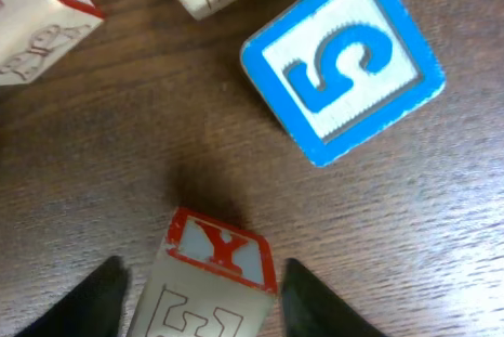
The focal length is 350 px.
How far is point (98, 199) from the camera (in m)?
0.11
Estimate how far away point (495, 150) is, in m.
0.10
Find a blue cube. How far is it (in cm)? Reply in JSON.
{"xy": [342, 67], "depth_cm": 6.9}
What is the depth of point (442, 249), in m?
0.10
